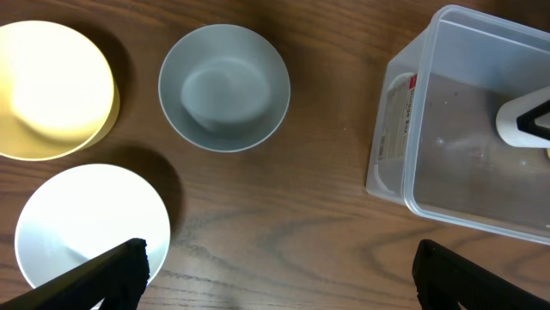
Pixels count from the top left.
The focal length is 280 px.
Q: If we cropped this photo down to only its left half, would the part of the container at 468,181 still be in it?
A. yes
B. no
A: B
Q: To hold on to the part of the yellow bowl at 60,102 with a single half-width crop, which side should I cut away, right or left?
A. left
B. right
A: B
